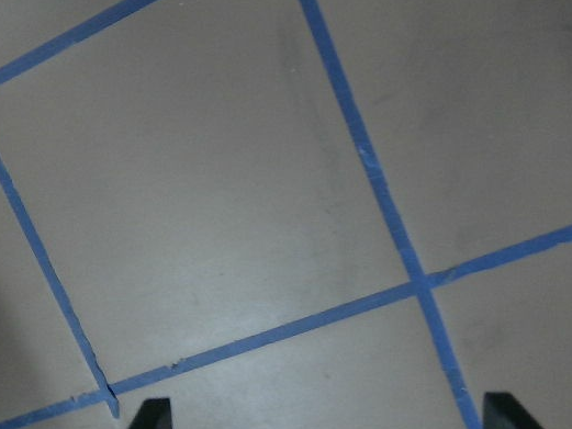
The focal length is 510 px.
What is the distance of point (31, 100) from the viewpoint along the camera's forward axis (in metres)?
0.35

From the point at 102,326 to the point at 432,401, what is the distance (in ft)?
0.79

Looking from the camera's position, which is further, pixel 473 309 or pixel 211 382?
pixel 211 382

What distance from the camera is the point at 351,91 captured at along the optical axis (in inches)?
12.40

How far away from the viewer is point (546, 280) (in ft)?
1.04

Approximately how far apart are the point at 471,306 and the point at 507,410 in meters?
0.21

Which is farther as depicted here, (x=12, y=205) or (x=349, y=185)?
(x=12, y=205)

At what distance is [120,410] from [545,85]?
1.217 feet

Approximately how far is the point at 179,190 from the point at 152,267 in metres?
0.06

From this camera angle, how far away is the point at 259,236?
343 millimetres

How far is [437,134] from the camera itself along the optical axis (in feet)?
1.02

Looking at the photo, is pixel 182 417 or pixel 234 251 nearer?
pixel 234 251

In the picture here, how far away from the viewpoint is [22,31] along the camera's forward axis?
344 mm

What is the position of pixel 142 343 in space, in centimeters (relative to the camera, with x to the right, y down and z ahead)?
(-10.6, 9.5, 37.4)

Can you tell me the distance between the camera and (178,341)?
369mm

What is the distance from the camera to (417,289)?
33.2 centimetres

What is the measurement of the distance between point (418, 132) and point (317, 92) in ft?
0.22

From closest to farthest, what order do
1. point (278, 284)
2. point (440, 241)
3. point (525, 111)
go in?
1. point (525, 111)
2. point (440, 241)
3. point (278, 284)

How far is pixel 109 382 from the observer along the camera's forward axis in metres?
0.39

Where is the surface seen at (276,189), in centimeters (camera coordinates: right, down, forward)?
(-0.7, -1.7, 33.5)

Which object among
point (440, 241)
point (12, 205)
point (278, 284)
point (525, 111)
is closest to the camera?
point (525, 111)

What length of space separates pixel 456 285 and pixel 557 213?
0.246ft

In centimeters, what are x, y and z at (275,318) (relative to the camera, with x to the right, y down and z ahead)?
(-0.8, 7.3, 35.3)
